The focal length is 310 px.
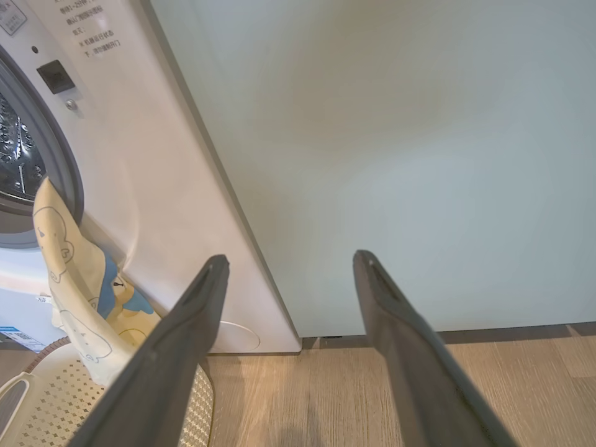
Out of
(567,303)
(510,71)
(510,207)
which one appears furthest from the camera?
(567,303)

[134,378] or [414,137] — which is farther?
[414,137]

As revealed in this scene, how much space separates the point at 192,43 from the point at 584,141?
291mm

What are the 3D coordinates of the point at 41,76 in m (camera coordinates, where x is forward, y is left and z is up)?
(0.230, 0.205, 0.117)

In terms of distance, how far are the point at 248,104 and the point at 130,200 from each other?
0.168 meters

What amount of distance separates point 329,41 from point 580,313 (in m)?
0.440

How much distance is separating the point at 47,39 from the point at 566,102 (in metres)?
0.375

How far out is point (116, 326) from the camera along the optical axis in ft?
1.271

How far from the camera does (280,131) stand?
0.773 feet

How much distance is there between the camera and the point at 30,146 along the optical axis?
41.1cm

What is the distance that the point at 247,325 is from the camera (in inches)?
17.64

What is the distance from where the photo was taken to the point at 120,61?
0.206m

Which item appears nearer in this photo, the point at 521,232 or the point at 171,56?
the point at 171,56

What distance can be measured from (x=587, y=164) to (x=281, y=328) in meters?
0.385

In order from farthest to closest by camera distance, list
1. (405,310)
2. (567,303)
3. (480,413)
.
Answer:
(567,303)
(405,310)
(480,413)

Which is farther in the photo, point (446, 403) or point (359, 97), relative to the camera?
point (359, 97)

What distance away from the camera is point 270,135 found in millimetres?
238

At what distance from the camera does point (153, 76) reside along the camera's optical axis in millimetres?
211

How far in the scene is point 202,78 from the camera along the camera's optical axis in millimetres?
212

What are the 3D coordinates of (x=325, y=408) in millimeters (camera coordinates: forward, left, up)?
(452, -40, -275)

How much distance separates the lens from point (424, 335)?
0.245 feet

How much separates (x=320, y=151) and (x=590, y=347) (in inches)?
19.99

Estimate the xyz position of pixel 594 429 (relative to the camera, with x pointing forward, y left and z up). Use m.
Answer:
(0.362, -0.369, -0.256)
